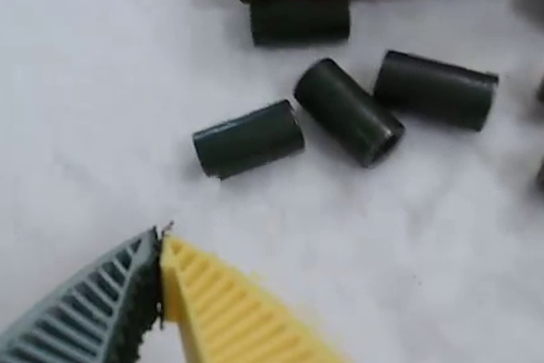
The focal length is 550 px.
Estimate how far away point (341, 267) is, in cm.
16.9
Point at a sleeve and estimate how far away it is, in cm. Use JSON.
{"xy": [249, 139], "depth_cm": 17.7}
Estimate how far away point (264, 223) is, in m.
0.181
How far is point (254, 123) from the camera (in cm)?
17.8
